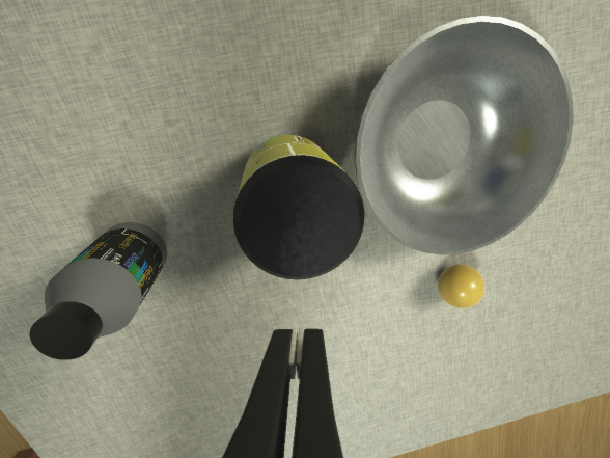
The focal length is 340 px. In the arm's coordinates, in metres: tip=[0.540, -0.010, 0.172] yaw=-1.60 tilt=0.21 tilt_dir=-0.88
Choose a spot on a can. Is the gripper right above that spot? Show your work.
Can: pixel (297, 210)
Going straight down, the gripper lands at: (285, 236)
Offset right in the picture: about 0.008 m
Offset up in the picture: about 0.015 m
Picture right, in the arm's axes = (cos(yaw), sin(yaw)) = (cos(-1.60), sin(-1.60)) = (-0.029, -1.000)
Picture up, in the arm's axes = (-sin(yaw), cos(yaw)) = (1.000, -0.029)
Move = offset right * picture right + offset up * picture up = 0.008 * (-0.029, -1.000) + 0.015 * (1.000, -0.029) = (0.015, -0.008) m
New position = tip + move = (0.540, -0.010) + (0.015, -0.008) = (0.555, -0.018) m
Distance to move = sqrt(0.015^2 + (-0.008)^2) = 0.017 m
Lined up (within 0.02 m)? 0.017 < 0.02, so yes
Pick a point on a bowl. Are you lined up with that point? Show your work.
Bowl: pixel (464, 135)
Going straight down, the gripper lands at: (285, 236)
Offset right in the picture: about 0.162 m
Offset up in the picture: about 0.038 m
Picture right, in the arm's axes = (cos(yaw), sin(yaw)) = (cos(-1.60), sin(-1.60)) = (-0.029, -1.000)
Picture up, in the arm's axes = (-sin(yaw), cos(yaw)) = (1.000, -0.029)
Move = offset right * picture right + offset up * picture up = 0.162 * (-0.029, -1.000) + 0.038 * (1.000, -0.029) = (0.033, -0.163) m
New position = tip + move = (0.540, -0.010) + (0.033, -0.163) = (0.573, -0.173) m
Distance to move = sqrt(0.033^2 + (-0.163)^2) = 0.166 m
Lined up (within 0.02 m)? 0.166 >= 0.02, so no
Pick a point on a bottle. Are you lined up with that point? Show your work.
Bottle: pixel (99, 291)
Going straight down, the gripper lands at: (285, 236)
Offset right in the picture: about -0.111 m
Offset up in the picture: about -0.033 m
Picture right, in the arm's axes = (cos(yaw), sin(yaw)) = (cos(-1.60), sin(-1.60)) = (-0.029, -1.000)
Picture up, in the arm's axes = (-sin(yaw), cos(yaw)) = (1.000, -0.029)
Move = offset right * picture right + offset up * picture up = -0.111 * (-0.029, -1.000) + (-0.033) * (1.000, -0.029) = (-0.030, 0.112) m
New position = tip + move = (0.540, -0.010) + (-0.030, 0.112) = (0.510, 0.102) m
Distance to move = sqrt((-0.030)^2 + 0.112^2) = 0.116 m
Lined up (within 0.02 m)? 0.116 >= 0.02, so no
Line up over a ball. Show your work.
Ball: pixel (461, 286)
Going straight down, the gripper lands at: (285, 236)
Offset right in the picture: about 0.160 m
Offset up in the picture: about -0.091 m
Picture right, in the arm's axes = (cos(yaw), sin(yaw)) = (cos(-1.60), sin(-1.60)) = (-0.029, -1.000)
Picture up, in the arm's axes = (-sin(yaw), cos(yaw)) = (1.000, -0.029)
Move = offset right * picture right + offset up * picture up = 0.160 * (-0.029, -1.000) + (-0.091) * (1.000, -0.029) = (-0.096, -0.157) m
New position = tip + move = (0.540, -0.010) + (-0.096, -0.157) = (0.444, -0.167) m
Distance to move = sqrt((-0.096)^2 + (-0.157)^2) = 0.184 m
Lined up before moving (within 0.02 m)? 0.184 >= 0.02, so no
